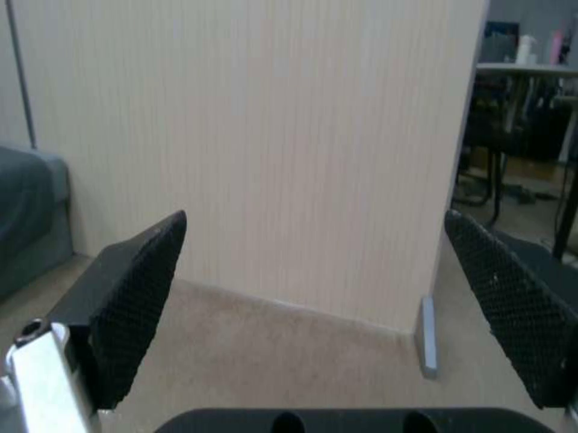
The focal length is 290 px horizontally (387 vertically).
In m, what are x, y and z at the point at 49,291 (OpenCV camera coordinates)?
(-0.741, 0.172, 0.899)

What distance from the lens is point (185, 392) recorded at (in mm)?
650

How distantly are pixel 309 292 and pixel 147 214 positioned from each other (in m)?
0.559

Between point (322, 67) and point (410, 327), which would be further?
point (410, 327)

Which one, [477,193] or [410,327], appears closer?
[410,327]

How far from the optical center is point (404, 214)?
0.754 meters

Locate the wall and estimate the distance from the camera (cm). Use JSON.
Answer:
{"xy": [271, 150], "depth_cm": 79.5}

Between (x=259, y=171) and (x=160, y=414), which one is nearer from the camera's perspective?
(x=160, y=414)

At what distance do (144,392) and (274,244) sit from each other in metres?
0.425

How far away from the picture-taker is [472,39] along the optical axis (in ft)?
1.992

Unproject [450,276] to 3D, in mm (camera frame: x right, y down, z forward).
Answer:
(649, 181, 1190)

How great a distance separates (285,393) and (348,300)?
0.295 m

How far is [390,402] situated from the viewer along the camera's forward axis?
68.9cm

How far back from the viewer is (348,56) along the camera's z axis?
679 mm

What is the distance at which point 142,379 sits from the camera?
0.670 m

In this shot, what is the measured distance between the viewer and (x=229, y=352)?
0.759 m

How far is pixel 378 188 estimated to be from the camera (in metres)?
0.752

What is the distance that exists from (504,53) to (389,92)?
7.147 ft
